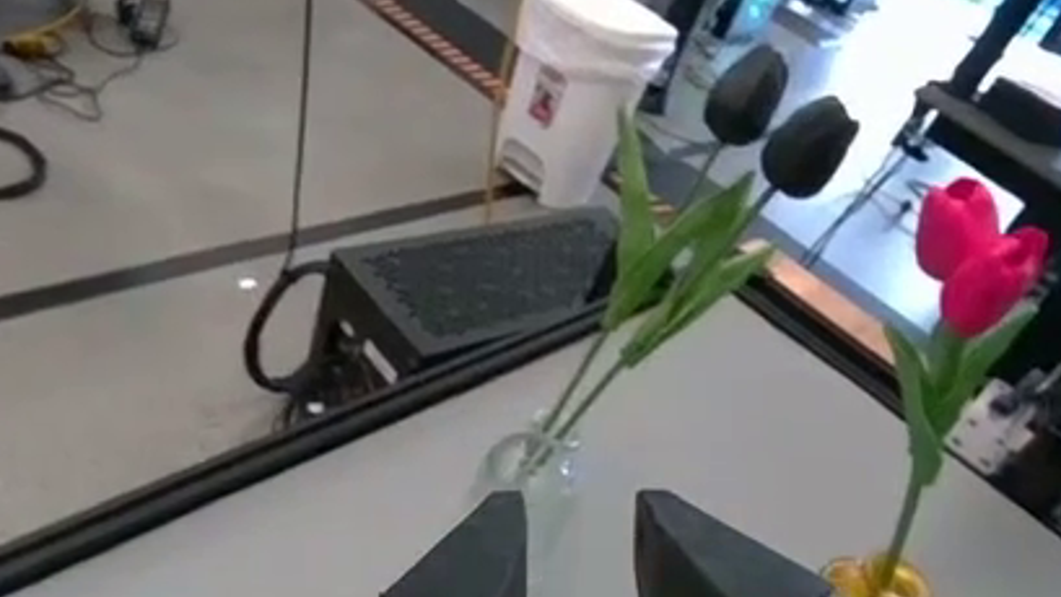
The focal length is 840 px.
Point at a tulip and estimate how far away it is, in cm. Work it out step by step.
Location: (955, 211)
Endpoints: (927, 198), (973, 251)
Apparent span = √((973 - 927)² + (251 - 198)²) = 70 px
Physical span ≈ 3.2 cm
Depth = focal length · physical span / apparent span = 840 · 3.2 / 70 = 38.4 cm
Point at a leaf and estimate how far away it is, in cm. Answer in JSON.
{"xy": [909, 367], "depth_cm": 39.5}
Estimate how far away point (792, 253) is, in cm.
302.1
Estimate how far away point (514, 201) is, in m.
2.690
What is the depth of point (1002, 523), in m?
0.732
